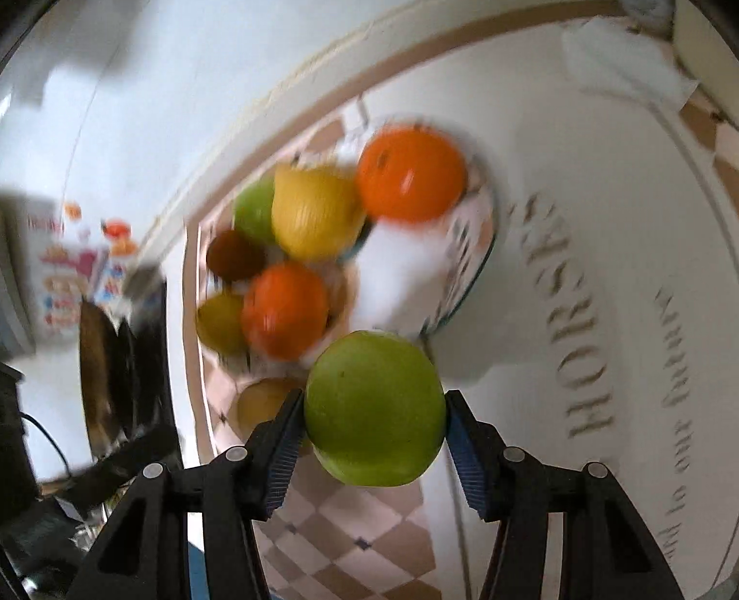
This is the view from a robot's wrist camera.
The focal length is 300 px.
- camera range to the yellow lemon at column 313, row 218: 17 centimeters
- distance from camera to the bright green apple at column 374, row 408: 9 centimeters
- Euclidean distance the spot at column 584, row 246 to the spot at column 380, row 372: 14 centimeters
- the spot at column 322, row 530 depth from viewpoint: 20 centimeters
